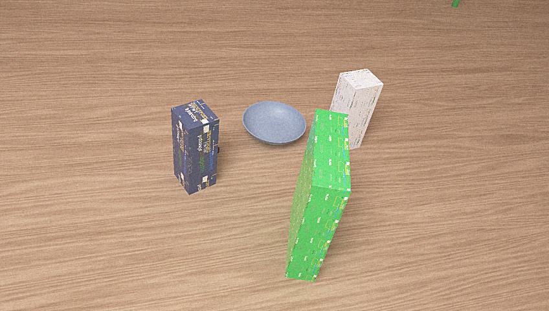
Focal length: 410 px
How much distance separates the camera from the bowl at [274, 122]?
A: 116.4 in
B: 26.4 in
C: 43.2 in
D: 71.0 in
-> C
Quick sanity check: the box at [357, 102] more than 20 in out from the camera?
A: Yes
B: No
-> A
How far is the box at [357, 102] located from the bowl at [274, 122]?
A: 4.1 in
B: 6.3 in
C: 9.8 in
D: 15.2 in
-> C
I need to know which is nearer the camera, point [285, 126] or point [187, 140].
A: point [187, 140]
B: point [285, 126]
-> A
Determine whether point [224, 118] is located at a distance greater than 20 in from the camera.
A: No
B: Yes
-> B
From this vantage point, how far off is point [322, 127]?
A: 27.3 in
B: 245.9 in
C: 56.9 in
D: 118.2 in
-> A
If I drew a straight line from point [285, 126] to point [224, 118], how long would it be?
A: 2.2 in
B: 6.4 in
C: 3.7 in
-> B
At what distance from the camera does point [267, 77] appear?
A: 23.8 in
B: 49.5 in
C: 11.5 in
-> B
